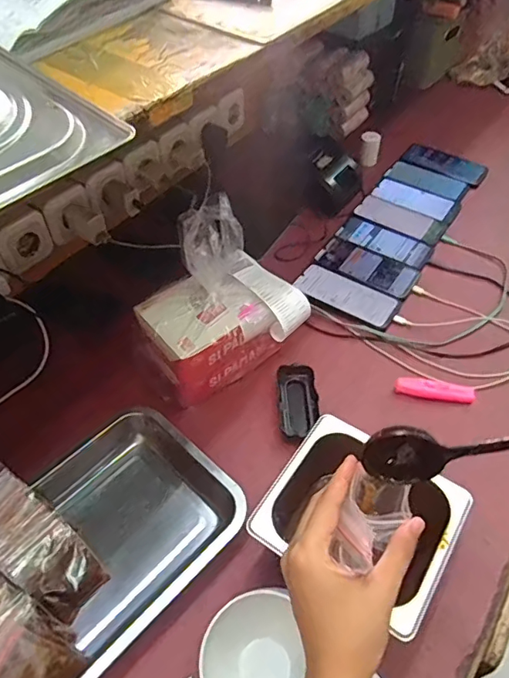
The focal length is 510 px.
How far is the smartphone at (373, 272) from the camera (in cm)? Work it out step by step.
Opposite edges: (321, 250), (413, 287)
Physical span parallel to the image plane ≈ 16.8 cm
Span in the image = √((413 − 321)² + (287 − 250)²) = 99 px
Distance from the camera = focal length × physical span / span in the image = 510 × 16.8 / 99 = 86.5 cm
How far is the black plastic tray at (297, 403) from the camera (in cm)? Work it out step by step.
Opposite edges: (293, 363), (297, 443)
Physical span parallel to the image plane ≈ 10.7 cm
Span in the image = √((297 − 293)² + (443 − 363)²) = 80 px
Distance from the camera = focal length × physical span / span in the image = 510 × 10.7 / 80 = 68.2 cm
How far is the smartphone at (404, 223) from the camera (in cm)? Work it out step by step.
Opposite edges: (359, 204), (441, 236)
Physical span parallel to the image plane ≈ 16.7 cm
Span in the image = √((441 − 359)² + (236 − 204)²) = 88 px
Distance from the camera = focal length × physical span / span in the image = 510 × 16.7 / 88 = 96.8 cm
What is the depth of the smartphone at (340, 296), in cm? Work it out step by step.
Opposite edges: (299, 276), (393, 317)
Physical span parallel to the image plane ≈ 16.5 cm
Span in the image = √((393 − 299)² + (317 − 276)²) = 103 px
Distance from the camera = focal length × physical span / span in the image = 510 × 16.5 / 103 = 81.7 cm
